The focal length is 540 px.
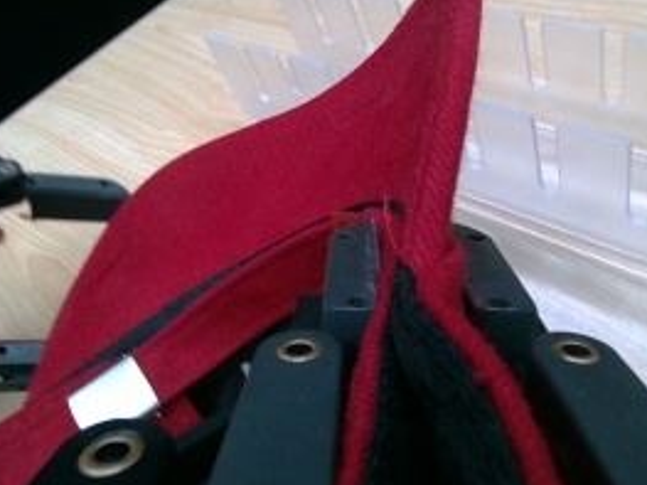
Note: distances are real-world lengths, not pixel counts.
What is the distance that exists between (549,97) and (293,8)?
0.183 meters

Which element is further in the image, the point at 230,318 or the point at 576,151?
the point at 576,151

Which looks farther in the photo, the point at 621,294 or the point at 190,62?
the point at 190,62

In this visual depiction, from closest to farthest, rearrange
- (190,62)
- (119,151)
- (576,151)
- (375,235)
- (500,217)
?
(375,235), (576,151), (500,217), (119,151), (190,62)

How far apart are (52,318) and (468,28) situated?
0.298m

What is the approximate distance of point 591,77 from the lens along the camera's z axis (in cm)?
24.8

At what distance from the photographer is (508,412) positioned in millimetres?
63

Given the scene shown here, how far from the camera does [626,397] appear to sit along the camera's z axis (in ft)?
0.199

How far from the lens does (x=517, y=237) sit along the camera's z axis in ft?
0.833

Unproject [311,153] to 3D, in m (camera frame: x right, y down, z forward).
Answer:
(-0.004, -0.030, 0.180)

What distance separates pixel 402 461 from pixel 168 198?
157 millimetres

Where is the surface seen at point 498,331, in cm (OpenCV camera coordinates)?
(2.6, 1.3, 7.7)

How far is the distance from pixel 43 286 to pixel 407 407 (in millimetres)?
327

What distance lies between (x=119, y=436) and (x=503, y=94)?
0.924ft

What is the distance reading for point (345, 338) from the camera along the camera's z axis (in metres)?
0.080

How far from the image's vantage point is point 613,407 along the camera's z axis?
2.33 inches

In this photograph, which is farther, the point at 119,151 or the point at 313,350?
the point at 119,151

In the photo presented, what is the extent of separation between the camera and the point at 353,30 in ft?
1.110

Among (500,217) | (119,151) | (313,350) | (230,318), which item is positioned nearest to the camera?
(313,350)

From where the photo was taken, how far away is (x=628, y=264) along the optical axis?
0.228 meters

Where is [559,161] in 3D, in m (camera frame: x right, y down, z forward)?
(0.097, -0.033, 0.213)

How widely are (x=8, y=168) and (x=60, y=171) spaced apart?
0.216 metres

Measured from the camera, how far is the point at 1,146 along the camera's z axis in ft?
1.538
